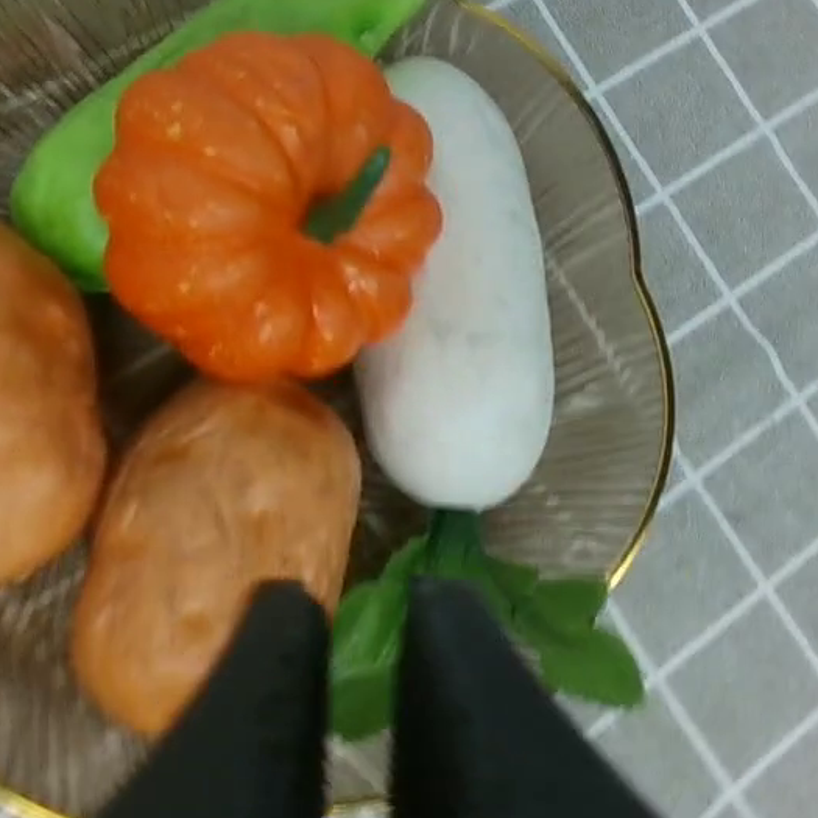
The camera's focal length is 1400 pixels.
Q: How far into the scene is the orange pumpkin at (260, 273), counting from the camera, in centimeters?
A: 29.3 centimeters.
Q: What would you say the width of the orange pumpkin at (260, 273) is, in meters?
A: 0.072 meters.
